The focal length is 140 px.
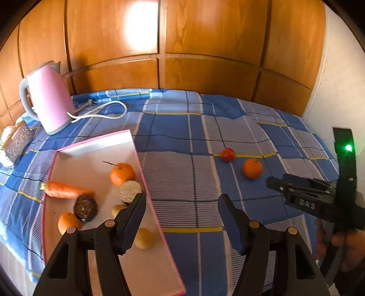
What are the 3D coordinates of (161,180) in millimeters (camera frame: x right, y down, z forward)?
(-34, 37, 236)

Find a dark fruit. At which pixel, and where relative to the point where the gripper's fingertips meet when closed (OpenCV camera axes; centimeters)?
(85,207), offset (-13.8, 3.7, 2.9)

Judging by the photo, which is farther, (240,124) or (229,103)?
(229,103)

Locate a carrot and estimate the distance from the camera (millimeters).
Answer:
(66, 189), 168 millimeters

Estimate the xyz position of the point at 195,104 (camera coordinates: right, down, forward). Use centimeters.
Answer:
(4.3, -16.7, 40.9)

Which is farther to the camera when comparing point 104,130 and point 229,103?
point 229,103

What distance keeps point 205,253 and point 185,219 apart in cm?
5.7

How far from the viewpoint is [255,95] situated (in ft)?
1.646

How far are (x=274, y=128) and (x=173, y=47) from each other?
0.438 metres

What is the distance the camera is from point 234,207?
0.091 metres

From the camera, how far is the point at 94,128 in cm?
33.3

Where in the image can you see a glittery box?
[17, 141]

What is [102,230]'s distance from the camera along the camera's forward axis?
0.211 feet

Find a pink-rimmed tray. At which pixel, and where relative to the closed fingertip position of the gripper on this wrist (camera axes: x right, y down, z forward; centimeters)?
(96, 146), offset (-18.5, -6.2, 13.3)

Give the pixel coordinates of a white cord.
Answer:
(108, 117)

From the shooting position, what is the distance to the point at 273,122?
411 millimetres

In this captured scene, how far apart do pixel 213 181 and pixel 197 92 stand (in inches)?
15.38

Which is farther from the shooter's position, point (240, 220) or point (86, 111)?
point (86, 111)

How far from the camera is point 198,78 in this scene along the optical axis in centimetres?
45.6

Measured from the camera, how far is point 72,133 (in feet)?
1.041

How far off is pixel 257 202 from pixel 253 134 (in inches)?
8.16

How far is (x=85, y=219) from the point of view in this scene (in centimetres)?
15.4

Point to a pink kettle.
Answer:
[49, 100]
